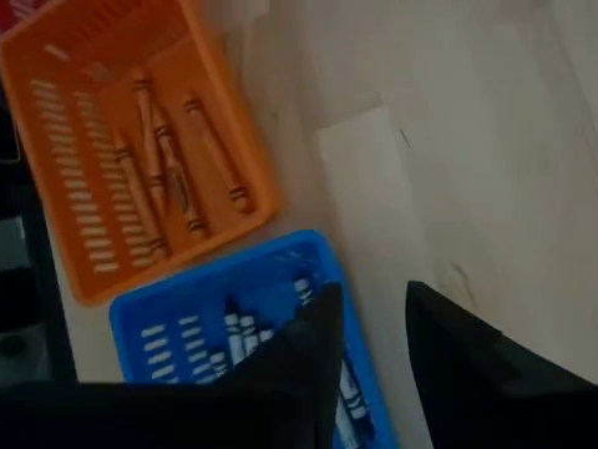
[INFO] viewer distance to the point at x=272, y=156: 238 millimeters
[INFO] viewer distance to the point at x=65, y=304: 287 millimeters
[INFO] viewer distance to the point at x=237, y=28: 249 millimeters
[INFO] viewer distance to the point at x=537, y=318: 187 millimeters
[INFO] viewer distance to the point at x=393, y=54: 216 millimeters
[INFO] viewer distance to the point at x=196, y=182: 251 millimeters
